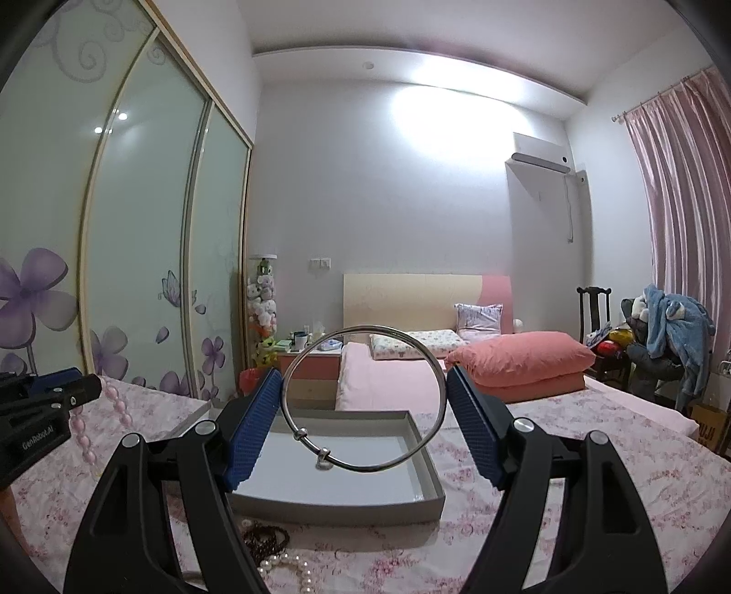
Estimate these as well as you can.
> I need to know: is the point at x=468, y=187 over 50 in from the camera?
yes
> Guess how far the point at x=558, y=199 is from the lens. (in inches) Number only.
93.0
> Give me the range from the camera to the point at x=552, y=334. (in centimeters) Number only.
124.0
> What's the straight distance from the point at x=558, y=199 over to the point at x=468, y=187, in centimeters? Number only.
111.4
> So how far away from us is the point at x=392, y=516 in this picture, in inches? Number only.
7.8
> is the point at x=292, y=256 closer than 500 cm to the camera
yes
